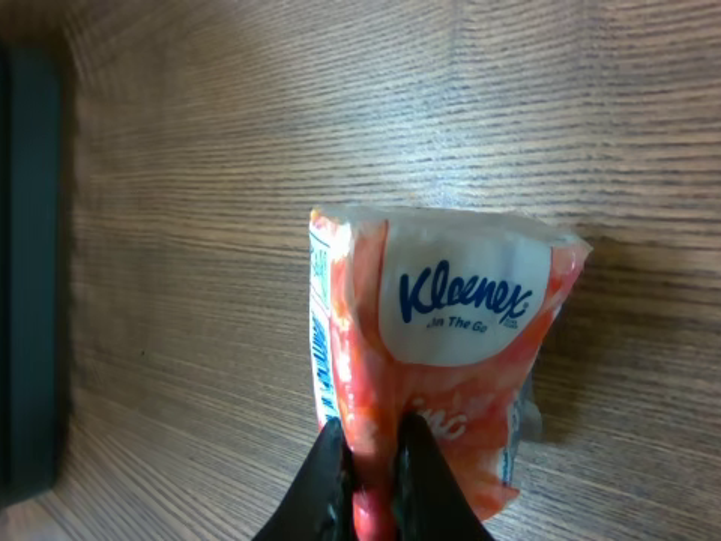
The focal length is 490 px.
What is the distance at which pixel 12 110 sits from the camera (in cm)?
30.6

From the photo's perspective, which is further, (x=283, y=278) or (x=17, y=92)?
(x=17, y=92)

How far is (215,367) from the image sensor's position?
0.223 metres

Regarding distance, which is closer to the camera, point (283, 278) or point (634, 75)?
point (634, 75)

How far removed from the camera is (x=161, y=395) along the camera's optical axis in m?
0.253

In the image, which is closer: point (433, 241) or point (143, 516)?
point (433, 241)

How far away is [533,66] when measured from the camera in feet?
0.423

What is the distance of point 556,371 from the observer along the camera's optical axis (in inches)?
4.96

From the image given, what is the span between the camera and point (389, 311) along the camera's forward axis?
3.27 inches

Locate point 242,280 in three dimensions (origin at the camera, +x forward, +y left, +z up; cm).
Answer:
(20.9, 5.0, -0.4)

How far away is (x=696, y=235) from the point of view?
10.5cm

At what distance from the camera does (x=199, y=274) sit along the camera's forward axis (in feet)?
0.752

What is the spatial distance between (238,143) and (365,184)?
7.3 cm

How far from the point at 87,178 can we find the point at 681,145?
31.1 centimetres

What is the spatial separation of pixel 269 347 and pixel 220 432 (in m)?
0.055

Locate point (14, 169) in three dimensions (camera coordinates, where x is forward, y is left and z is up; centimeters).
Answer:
(30.9, 21.5, 6.3)

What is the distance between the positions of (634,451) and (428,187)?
0.296ft
